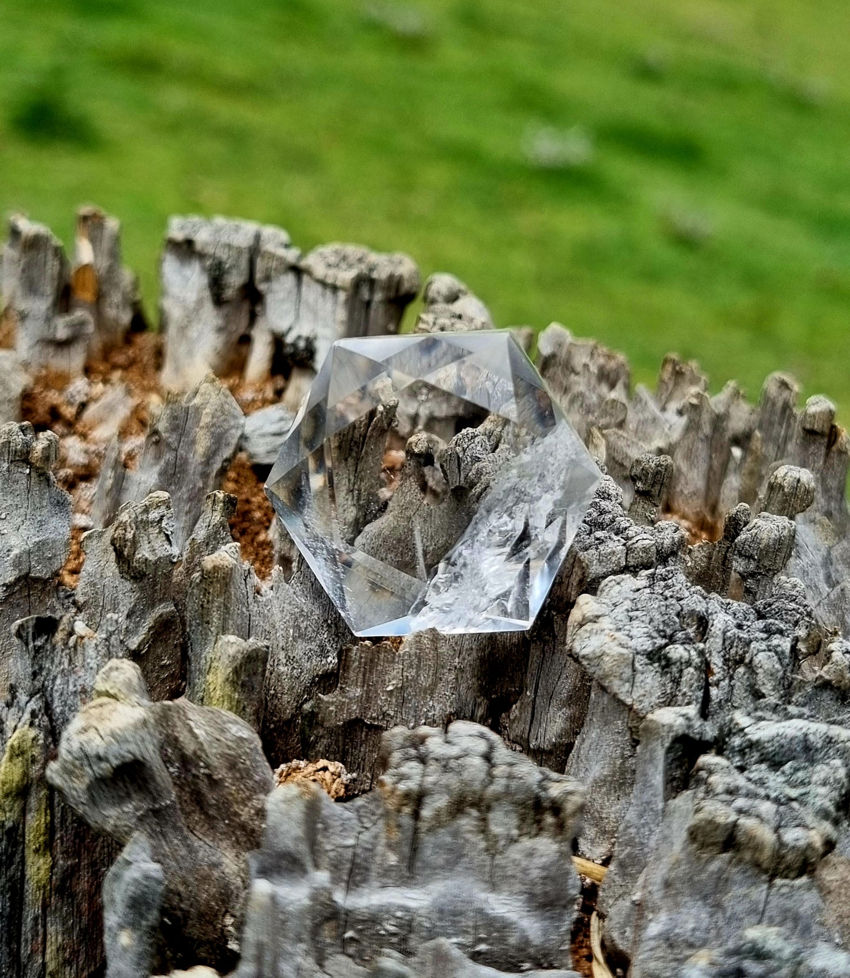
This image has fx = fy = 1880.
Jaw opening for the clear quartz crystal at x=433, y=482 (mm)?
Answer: 41
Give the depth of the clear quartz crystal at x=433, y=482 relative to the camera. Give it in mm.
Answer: 238
